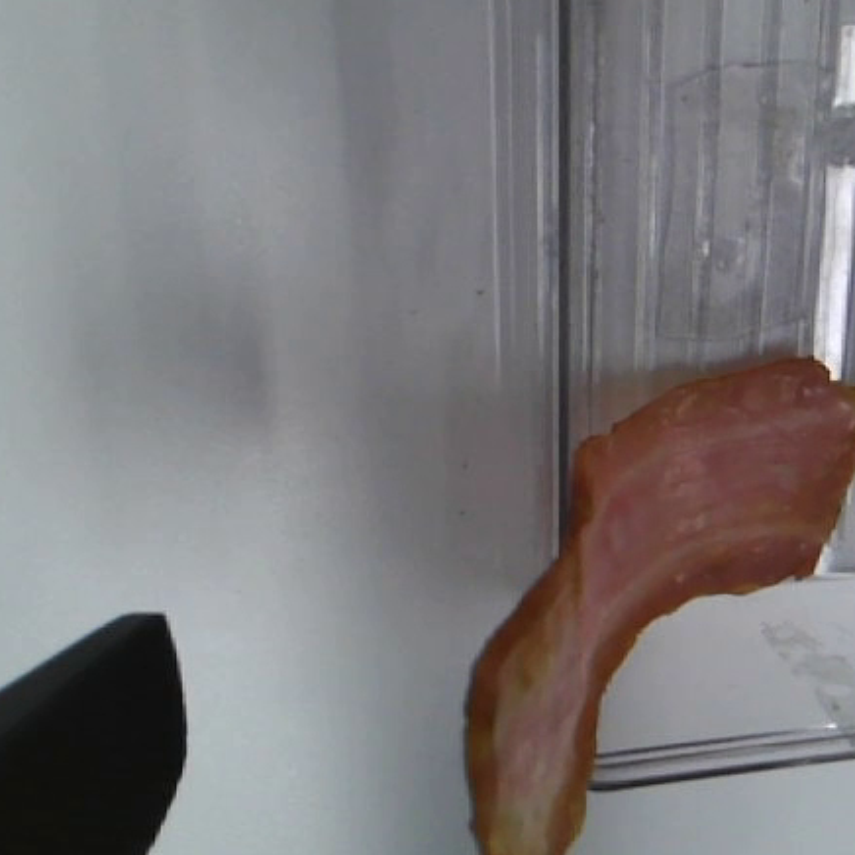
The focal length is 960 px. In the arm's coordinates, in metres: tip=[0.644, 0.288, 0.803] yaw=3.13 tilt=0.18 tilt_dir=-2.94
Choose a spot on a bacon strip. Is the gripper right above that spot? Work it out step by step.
Bacon strip: pixel (712, 493)
Spot straight below the gripper: (561, 661)
Offset right in the picture ≈ 0.043 m
Offset up in the picture ≈ -0.006 m (measured parallel to the ground, though from here the point appears above the landing spot)
Picture right, in the arm's axes = (cos(yaw), sin(yaw)) = (cos(3.13), sin(3.13)) = (-1.000, 0.012)
Picture up, in the arm's axes = (-sin(yaw), cos(yaw)) = (-0.012, -1.000)
Move = offset right × picture right + offset up × picture up = 0.043 × (-1.000, 0.012) + (-0.006) × (-0.012, -1.000) = (-0.043, 0.007) m
Target = tip + move = (0.644, 0.288) + (-0.043, 0.007) = (0.601, 0.295) m
Distance to move = √((-0.043)² + 0.007²) = 0.044 m
Lined up (within 0.02 m)? 0.044 ≥ 0.02, so no
